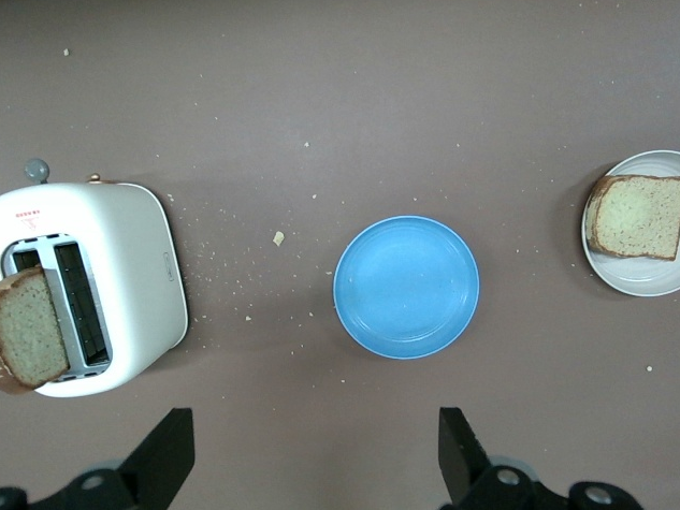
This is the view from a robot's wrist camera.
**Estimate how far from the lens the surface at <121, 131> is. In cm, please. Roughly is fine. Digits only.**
55

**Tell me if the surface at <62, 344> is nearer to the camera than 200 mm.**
no

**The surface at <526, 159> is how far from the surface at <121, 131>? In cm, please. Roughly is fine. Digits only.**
55

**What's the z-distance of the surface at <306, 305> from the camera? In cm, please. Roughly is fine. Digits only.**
59

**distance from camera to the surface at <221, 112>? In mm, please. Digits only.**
551

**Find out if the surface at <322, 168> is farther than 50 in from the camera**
no

